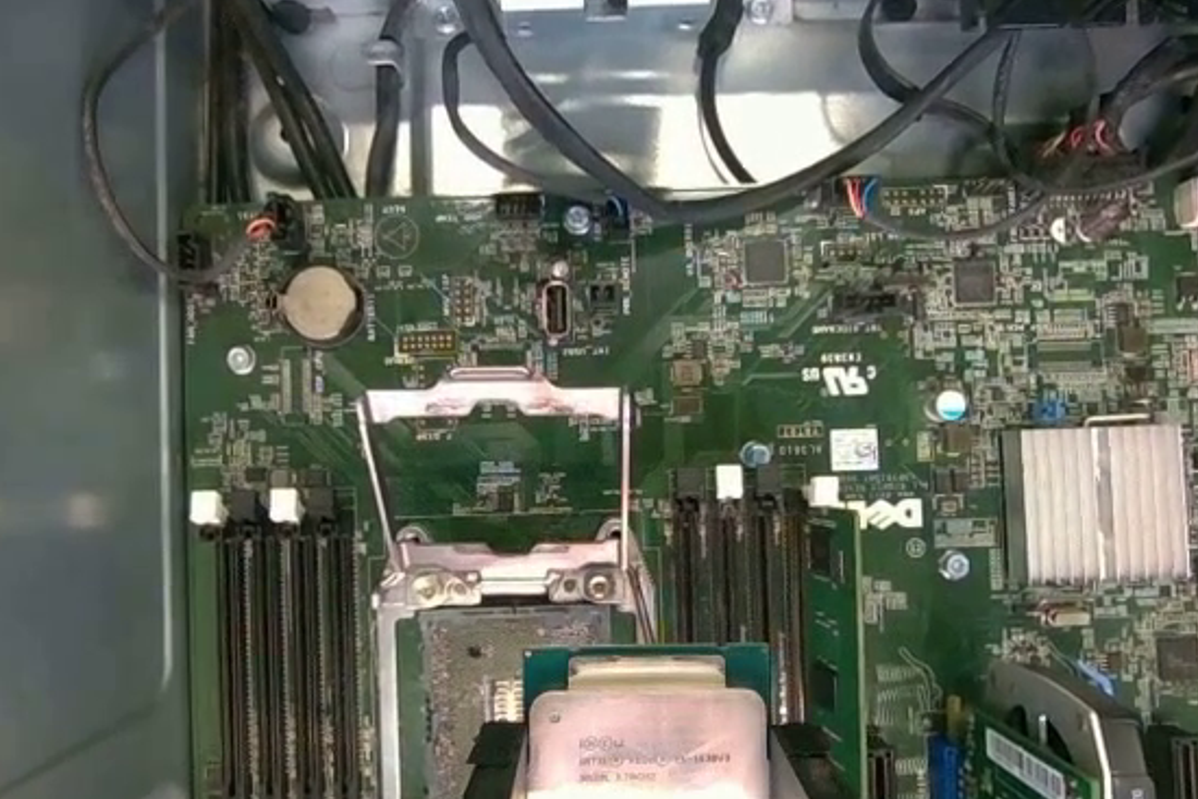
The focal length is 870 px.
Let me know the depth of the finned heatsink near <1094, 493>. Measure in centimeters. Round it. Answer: 23 centimeters
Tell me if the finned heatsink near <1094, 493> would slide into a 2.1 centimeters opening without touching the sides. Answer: no
